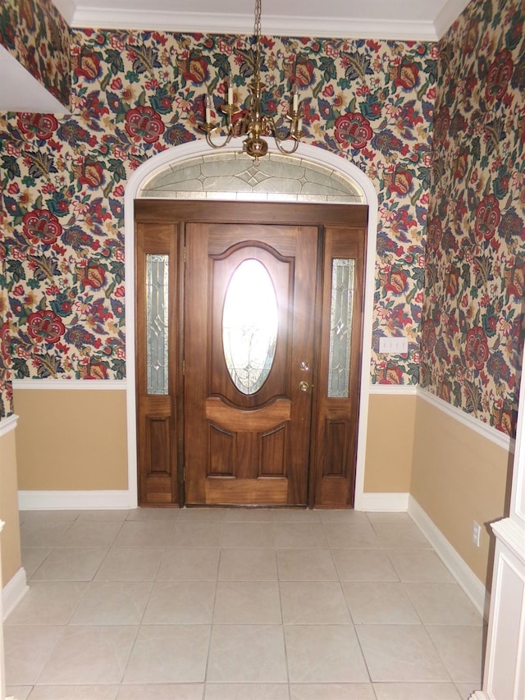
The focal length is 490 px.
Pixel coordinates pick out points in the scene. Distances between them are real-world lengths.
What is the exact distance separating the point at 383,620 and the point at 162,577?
117 centimetres

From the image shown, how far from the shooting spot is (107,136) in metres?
3.25

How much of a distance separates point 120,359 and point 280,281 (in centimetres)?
123

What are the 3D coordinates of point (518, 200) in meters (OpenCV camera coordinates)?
(1.15, -0.67, 2.22)

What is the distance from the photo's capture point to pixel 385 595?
258 cm

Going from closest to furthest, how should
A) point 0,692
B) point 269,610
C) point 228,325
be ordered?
point 0,692 → point 269,610 → point 228,325

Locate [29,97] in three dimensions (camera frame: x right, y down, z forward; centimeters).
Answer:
(-138, -149, 291)

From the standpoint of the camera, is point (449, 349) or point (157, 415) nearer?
point (449, 349)

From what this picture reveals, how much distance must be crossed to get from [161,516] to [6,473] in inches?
48.9

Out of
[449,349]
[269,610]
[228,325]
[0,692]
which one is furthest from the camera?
[228,325]

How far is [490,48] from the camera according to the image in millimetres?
2488

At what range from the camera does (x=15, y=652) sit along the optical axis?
7.00 feet

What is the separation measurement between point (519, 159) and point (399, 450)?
205cm

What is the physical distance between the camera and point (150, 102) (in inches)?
127

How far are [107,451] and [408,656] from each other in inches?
89.5

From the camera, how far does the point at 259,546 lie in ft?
9.95

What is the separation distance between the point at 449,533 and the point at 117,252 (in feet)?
8.95

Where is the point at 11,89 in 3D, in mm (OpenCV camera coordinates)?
(-1409, -1462, 2770)

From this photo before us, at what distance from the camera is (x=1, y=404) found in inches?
94.4

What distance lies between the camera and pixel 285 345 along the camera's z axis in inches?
136

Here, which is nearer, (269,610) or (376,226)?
(269,610)

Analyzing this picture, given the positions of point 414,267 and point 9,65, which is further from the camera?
point 414,267

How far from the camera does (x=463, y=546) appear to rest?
2.69 metres
